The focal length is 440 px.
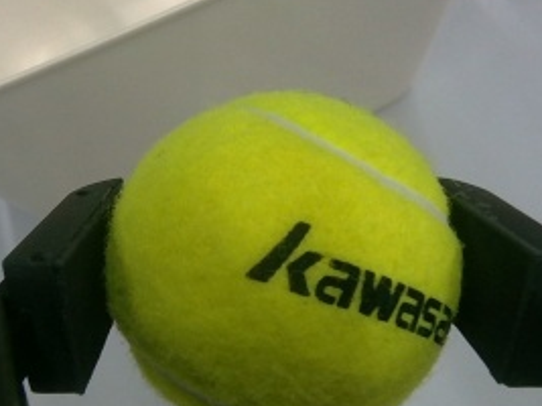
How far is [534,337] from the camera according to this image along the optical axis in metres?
0.08

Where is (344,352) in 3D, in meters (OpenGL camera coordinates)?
(0.011, -0.023, -0.067)

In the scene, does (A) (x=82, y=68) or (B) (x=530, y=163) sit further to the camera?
(B) (x=530, y=163)

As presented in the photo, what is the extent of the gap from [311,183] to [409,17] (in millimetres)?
166

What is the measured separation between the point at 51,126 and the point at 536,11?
1.037 ft

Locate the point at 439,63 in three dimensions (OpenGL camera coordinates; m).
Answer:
(0.110, 0.091, -0.299)

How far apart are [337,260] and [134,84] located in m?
0.12

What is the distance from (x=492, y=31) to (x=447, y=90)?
57mm

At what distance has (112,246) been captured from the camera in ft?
0.26

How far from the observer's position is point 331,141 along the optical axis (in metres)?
0.07

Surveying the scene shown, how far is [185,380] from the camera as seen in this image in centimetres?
6.8

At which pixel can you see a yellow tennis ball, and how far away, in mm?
(285, 264), 65 mm

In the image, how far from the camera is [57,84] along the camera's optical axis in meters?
0.14

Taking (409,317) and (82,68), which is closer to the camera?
(409,317)

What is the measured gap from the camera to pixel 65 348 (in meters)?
0.07

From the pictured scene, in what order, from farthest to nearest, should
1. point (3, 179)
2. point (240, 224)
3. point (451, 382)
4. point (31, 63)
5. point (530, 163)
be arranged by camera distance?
point (31, 63), point (530, 163), point (451, 382), point (3, 179), point (240, 224)

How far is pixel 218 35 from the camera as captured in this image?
15.3cm

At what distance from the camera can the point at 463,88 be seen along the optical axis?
11.43 inches
